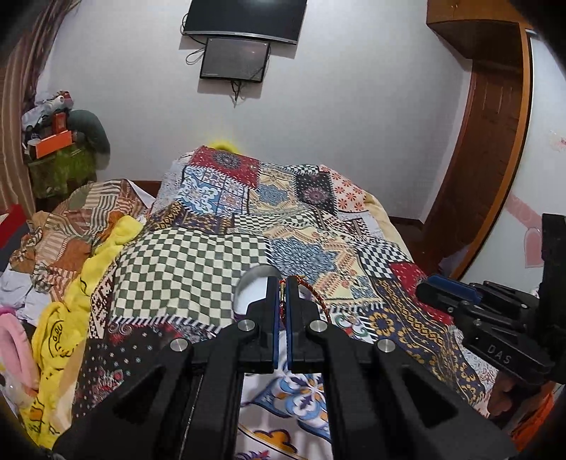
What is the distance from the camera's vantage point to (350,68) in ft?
3.873

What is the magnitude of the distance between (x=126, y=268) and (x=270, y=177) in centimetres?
61.0

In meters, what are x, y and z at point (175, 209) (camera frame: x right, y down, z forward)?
(-0.240, -0.042, 0.441)

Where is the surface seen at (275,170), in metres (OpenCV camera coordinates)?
(-0.031, -0.220, 0.807)

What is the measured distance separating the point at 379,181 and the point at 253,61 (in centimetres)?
140.9

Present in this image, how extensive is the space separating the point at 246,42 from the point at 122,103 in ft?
3.033

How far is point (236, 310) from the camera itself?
239 millimetres

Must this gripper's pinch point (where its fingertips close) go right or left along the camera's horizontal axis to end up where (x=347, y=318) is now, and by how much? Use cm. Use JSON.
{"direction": "right", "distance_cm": 8.6}

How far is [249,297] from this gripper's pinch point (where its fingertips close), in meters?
0.155

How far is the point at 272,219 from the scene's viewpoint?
21.48 inches

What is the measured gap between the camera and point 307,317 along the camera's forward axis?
0.286 ft

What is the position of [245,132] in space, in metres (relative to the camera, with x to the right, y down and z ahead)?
(-0.257, -0.645, 1.358)

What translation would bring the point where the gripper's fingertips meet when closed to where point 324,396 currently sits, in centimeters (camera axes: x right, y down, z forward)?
(3.8, 12.3, 2.7)

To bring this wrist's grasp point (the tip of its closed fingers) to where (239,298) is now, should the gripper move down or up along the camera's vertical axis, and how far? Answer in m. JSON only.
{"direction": "down", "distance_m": 0.054}

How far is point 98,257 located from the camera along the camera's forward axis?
32.9 cm

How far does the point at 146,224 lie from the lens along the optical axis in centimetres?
45.8

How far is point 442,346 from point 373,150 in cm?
166.7

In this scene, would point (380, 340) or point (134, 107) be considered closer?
point (380, 340)

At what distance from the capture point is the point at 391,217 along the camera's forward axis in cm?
205.6

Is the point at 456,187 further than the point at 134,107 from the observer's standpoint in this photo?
Yes

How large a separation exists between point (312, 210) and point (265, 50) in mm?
1123

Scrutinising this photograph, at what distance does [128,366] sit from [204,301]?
5.60 inches

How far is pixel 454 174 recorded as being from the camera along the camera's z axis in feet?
5.166

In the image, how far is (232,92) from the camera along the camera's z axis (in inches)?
46.38

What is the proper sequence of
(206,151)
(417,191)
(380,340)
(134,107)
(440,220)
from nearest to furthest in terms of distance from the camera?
1. (380,340)
2. (206,151)
3. (134,107)
4. (440,220)
5. (417,191)

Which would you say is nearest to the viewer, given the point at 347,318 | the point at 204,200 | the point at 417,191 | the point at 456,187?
the point at 347,318
